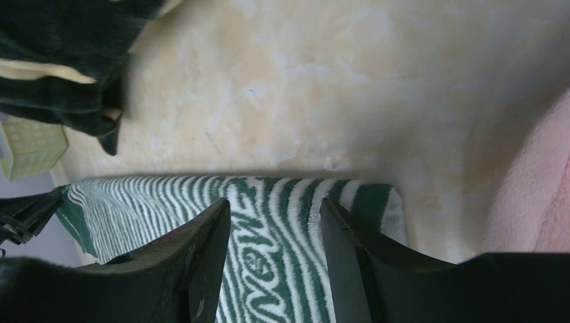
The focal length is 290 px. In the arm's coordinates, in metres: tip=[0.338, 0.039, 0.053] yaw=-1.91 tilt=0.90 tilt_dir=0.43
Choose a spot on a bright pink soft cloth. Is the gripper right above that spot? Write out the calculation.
Bright pink soft cloth: at (529, 215)
Going straight down, the gripper lands at: (314, 187)
Error right in the image ~ 0.097 m
Error up in the image ~ 0.018 m (as if seen from straight overhead; perspective puts the point's pixel below the landing spot)
Image right, in the arm's axes = (cos(yaw), sin(yaw)) = (cos(-1.91), sin(-1.91)) = (-0.333, -0.943)
Image up, in the arm's axes = (-sin(yaw), cos(yaw)) = (0.943, -0.333)
Move = error right * image right + error up * image up = 0.097 * (-0.333, -0.943) + 0.018 * (0.943, -0.333) = (-0.015, -0.097) m
Goal = tip + move = (0.338, 0.039) + (-0.015, -0.097) = (0.323, -0.058) m
Length of the move = sqrt((-0.015)**2 + (-0.097)**2) = 0.098 m
Lined up (within 0.02 m)? 0.098 >= 0.02, so no
